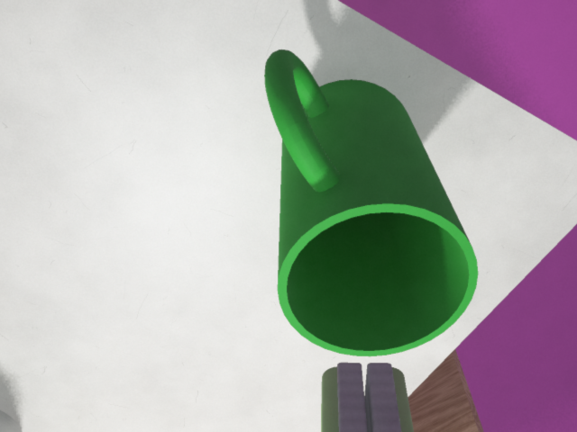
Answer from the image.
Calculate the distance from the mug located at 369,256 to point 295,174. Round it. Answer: 6 cm.
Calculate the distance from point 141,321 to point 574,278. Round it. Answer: 120 cm.
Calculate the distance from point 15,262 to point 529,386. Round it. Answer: 150 cm.
